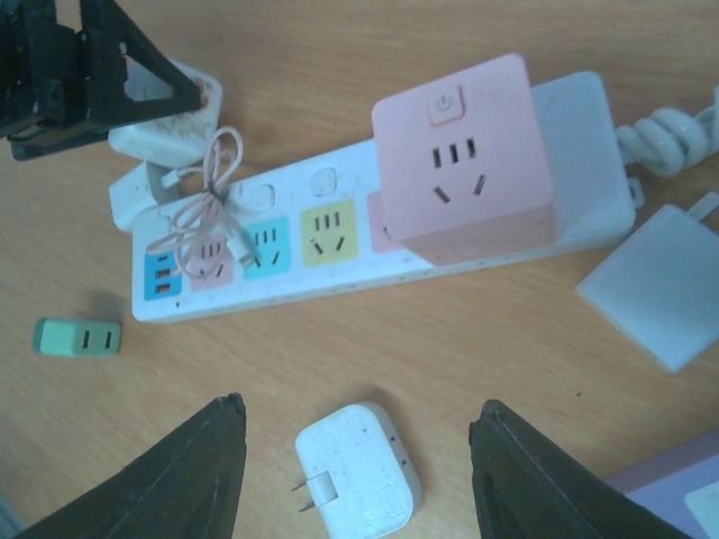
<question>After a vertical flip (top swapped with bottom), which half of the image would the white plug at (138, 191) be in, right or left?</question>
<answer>left</answer>
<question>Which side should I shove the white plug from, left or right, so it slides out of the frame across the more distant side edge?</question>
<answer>left</answer>
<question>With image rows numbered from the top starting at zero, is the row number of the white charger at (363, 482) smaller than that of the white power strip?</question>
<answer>no</answer>
